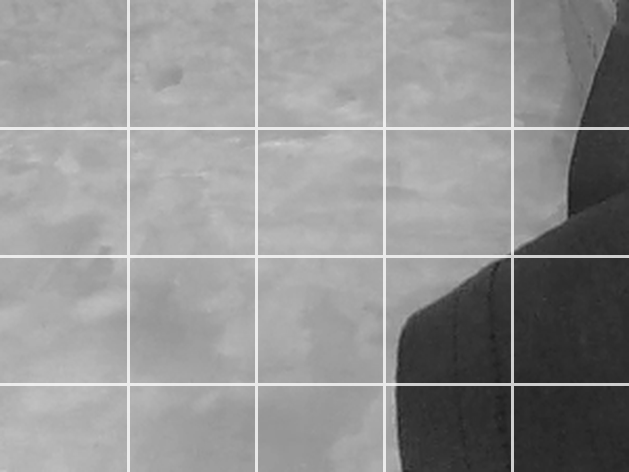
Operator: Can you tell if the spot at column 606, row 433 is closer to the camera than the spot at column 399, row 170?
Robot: yep
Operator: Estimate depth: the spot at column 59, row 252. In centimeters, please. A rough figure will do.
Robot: 29
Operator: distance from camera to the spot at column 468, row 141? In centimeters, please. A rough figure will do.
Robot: 31
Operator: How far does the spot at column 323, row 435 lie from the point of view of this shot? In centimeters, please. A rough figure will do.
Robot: 23
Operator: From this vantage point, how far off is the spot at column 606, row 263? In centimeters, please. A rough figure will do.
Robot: 11
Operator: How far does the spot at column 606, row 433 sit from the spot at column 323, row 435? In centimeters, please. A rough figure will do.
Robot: 13
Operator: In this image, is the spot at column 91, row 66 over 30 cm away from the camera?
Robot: yep
